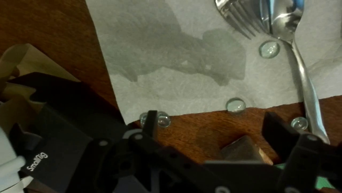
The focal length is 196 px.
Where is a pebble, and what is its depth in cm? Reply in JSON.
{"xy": [269, 50], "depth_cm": 20.3}
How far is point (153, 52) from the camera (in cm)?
21.0
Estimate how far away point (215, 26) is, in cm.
19.7
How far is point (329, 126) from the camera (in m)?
0.239
